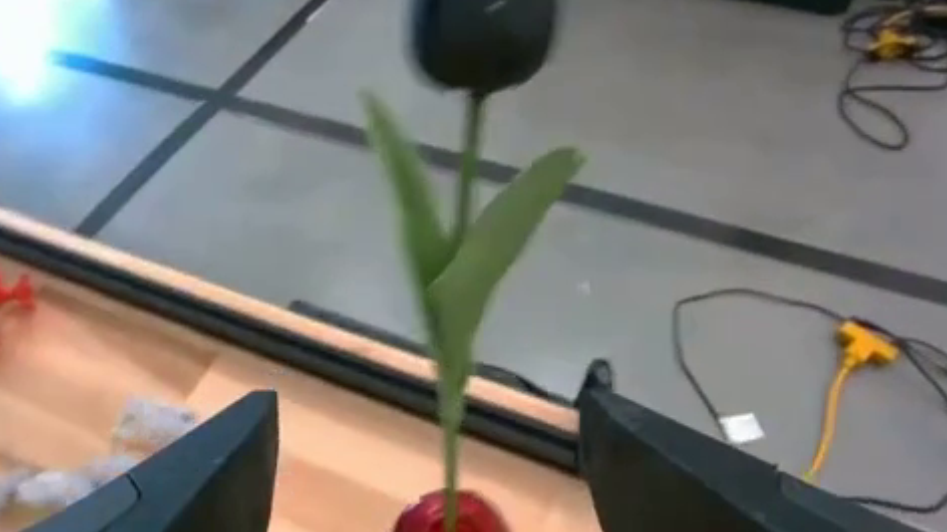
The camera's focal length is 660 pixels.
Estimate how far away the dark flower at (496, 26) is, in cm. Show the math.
Physical size ≈ 3.2 cm
Opposite edges: (412, 26), (554, 26)
Apparent size = 554 - 412 = 142 px
Depth = focal length · physical size / apparent size = 660 · 3.2 / 142 = 14.9 cm
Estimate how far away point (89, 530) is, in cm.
6.1
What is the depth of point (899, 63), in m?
1.930
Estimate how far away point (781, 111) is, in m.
1.851
